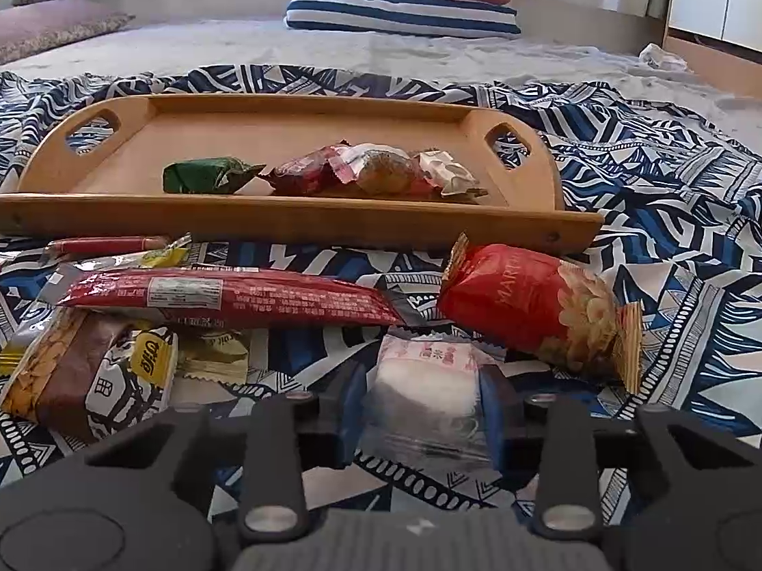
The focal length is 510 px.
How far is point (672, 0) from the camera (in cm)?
141.0
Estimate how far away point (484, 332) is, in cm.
18.7
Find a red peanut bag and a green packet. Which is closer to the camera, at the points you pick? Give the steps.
Red peanut bag: pixel (544, 306), depth ≈ 18.0 cm
Green packet: pixel (206, 173), depth ≈ 26.1 cm
Compare the depths: 18.0 < 26.1
Closer: red peanut bag
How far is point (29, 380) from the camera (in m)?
0.137
